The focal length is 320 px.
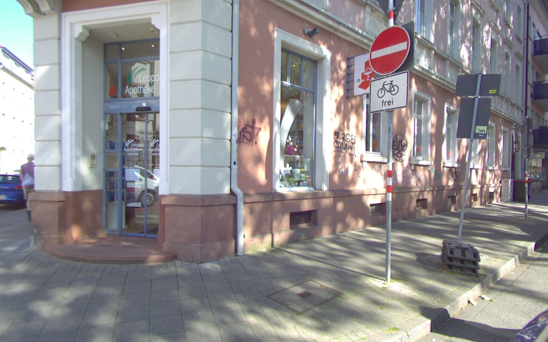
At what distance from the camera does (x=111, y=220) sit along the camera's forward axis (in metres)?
6.32

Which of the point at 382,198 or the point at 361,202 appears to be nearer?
the point at 361,202

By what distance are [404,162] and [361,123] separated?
2277 millimetres

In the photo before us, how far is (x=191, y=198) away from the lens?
452 centimetres

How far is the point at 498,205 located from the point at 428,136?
18.7 feet

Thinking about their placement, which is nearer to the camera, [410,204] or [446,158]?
[410,204]

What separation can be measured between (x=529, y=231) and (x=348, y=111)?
550 centimetres

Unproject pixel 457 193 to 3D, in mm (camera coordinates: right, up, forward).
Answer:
(6602, -784, 11505)

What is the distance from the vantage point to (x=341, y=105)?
6.88 meters

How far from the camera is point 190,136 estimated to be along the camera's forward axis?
15.2ft

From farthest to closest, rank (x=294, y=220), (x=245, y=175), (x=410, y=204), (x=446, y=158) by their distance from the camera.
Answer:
(x=446, y=158)
(x=410, y=204)
(x=294, y=220)
(x=245, y=175)

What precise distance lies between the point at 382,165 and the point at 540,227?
4671 millimetres

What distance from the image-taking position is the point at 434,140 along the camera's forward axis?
401 inches

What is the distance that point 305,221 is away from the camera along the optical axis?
648cm

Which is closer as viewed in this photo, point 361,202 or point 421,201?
point 361,202

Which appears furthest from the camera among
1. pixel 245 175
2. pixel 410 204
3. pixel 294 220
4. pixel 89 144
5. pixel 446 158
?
pixel 446 158

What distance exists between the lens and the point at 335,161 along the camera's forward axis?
6.77 metres

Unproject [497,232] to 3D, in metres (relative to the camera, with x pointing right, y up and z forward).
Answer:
(5.24, -1.39, 7.51)

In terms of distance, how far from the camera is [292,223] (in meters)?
6.47

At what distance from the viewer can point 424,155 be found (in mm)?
10073

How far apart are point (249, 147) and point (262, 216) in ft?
3.69

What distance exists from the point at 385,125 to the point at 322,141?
8.85ft

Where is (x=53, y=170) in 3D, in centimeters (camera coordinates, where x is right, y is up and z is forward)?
(-361, 1, 520)
